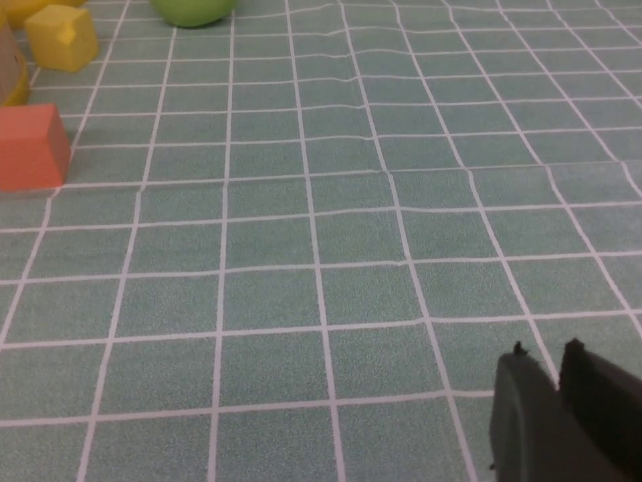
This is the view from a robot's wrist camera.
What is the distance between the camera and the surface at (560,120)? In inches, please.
16.1 inches
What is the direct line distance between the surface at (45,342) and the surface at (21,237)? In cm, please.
7.7 centimeters
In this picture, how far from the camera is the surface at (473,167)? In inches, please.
14.5 inches
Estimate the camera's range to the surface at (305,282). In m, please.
0.298 meters
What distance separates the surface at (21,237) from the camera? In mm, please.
319 millimeters
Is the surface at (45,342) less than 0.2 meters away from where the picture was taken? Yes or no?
no
